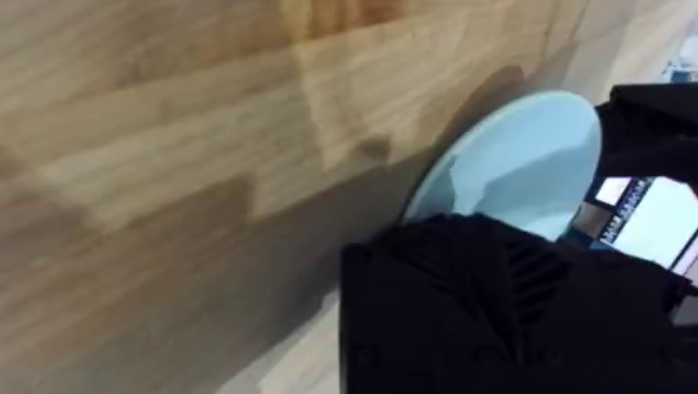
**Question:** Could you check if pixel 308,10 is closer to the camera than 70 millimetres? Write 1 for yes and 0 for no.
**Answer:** 0

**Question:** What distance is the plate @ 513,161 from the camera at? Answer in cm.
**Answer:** 20.1 centimetres

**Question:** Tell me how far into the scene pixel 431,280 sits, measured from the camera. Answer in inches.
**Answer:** 6.0 inches

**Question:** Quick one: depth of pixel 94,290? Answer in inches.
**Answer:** 3.5 inches

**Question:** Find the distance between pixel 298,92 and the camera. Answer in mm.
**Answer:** 107 millimetres

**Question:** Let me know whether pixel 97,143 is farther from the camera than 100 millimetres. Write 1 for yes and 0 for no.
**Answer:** 0

